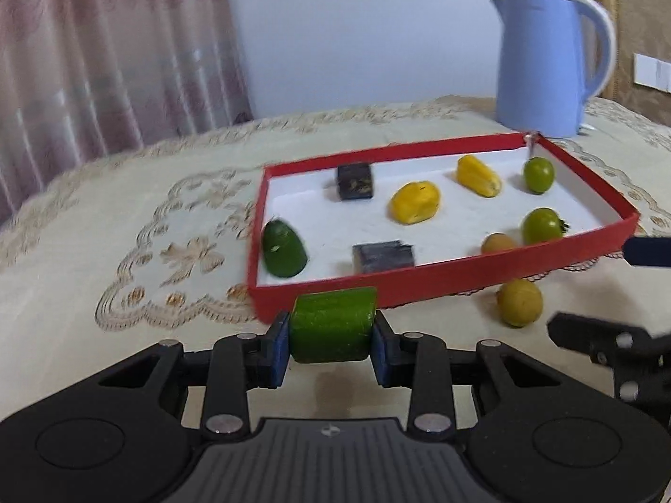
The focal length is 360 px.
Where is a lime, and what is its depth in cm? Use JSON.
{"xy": [539, 174], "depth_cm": 30.2}
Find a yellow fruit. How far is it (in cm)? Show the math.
Pixel: (415, 202)
Edges: (389, 209), (439, 195)
Size in pixels = sqrt((439 - 389)**2 + (209 - 195)**2) = 52 px
True size ~ 4.5 cm
Depth = focal length * true size / size in pixels = 360 * 4.5 / 52 = 31.2 cm
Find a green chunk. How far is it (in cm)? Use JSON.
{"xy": [331, 326], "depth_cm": 13.1}
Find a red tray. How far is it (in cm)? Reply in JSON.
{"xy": [404, 286], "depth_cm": 21.2}
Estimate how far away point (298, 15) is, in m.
1.11
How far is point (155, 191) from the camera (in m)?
0.44
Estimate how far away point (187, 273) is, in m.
0.28
